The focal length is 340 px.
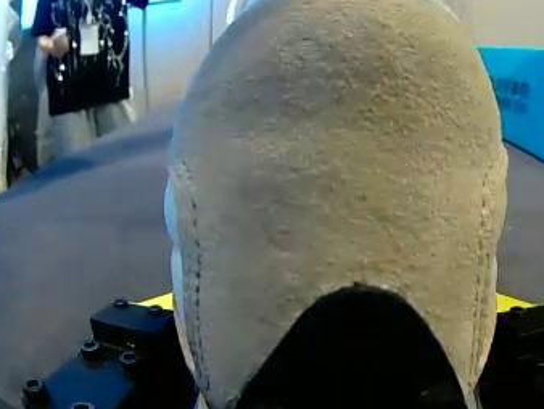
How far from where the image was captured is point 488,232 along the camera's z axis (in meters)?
0.058

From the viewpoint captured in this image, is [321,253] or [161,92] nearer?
[321,253]

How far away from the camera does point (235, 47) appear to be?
2.39 inches

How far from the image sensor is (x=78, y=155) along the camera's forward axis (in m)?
0.420

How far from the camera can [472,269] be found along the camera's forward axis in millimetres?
58

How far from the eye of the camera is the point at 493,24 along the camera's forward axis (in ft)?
4.616

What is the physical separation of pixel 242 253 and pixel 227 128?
0.023 m

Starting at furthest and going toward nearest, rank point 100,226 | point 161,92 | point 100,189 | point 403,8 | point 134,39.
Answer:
point 161,92, point 134,39, point 100,189, point 100,226, point 403,8

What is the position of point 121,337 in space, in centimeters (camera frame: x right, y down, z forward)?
(-3.9, 3.4, 7.6)

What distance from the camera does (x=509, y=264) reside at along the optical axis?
0.162 m

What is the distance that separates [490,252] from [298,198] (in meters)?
0.042

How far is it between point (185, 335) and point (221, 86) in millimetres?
53

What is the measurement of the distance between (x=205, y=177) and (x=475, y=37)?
6.716ft

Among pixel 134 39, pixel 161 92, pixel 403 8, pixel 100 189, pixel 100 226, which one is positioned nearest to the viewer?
pixel 403 8

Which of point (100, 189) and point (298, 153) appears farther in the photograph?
point (100, 189)

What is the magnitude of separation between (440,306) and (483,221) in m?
0.019

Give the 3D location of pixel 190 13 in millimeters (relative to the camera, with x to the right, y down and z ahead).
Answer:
(-519, -1072, 1706)

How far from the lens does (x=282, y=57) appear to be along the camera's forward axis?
57 mm

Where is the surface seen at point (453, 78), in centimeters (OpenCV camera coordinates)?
(3.4, -2.4, 5.4)

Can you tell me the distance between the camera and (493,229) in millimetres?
59

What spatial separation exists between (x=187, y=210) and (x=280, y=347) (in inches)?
1.23

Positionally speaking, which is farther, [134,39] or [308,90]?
[134,39]

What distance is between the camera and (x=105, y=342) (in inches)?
2.96
